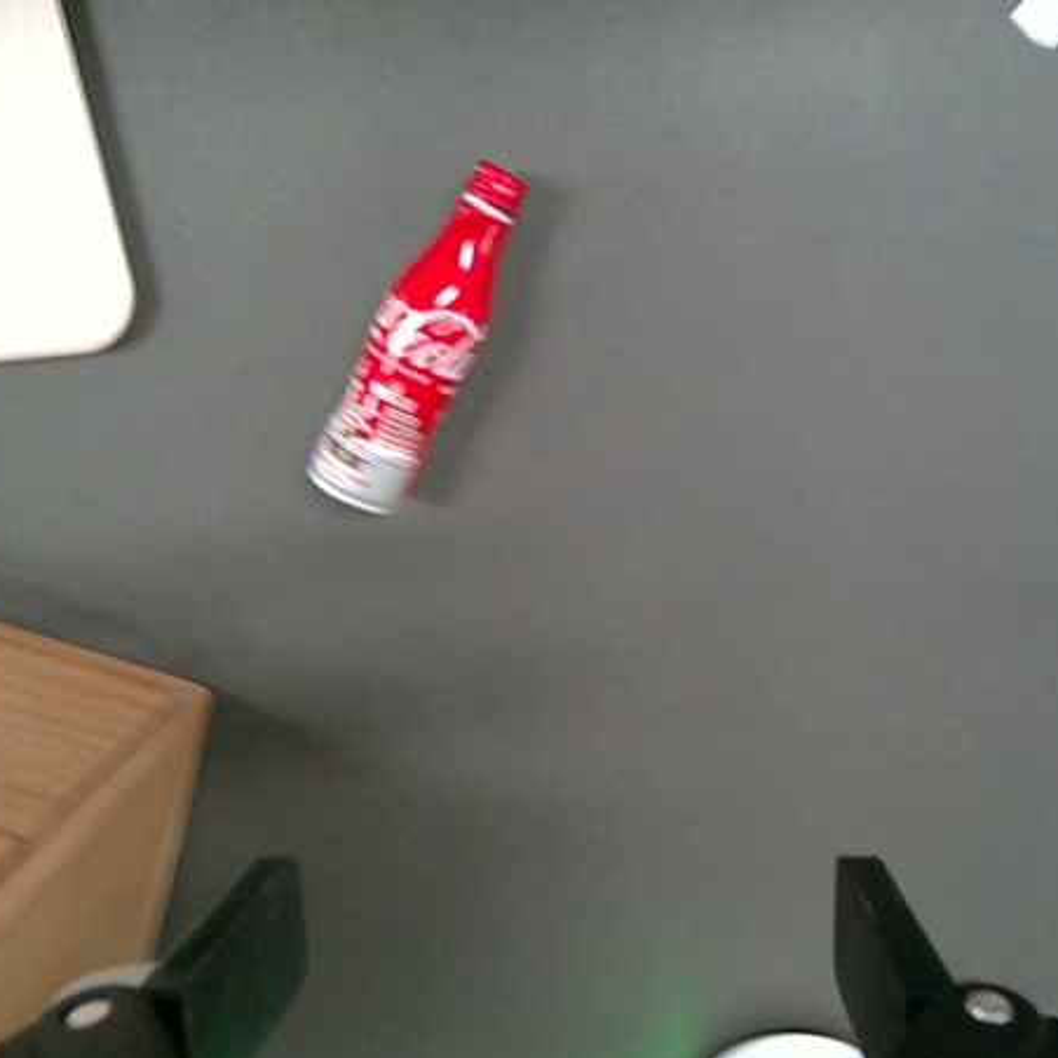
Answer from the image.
> how long the bottle in real life
(in cm)
18.6
> What's the camera's distance to the bottle in cm?
44.4
> Set the gripper width for the bottle: how wide is it in cm?
5.3
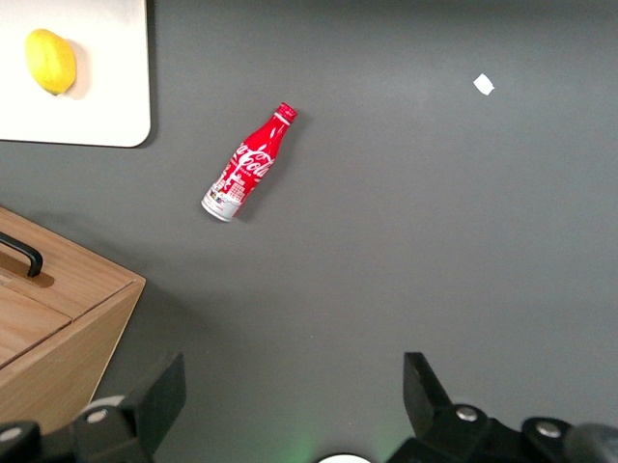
> What's the camera's distance to the bottle in cm?
51.0
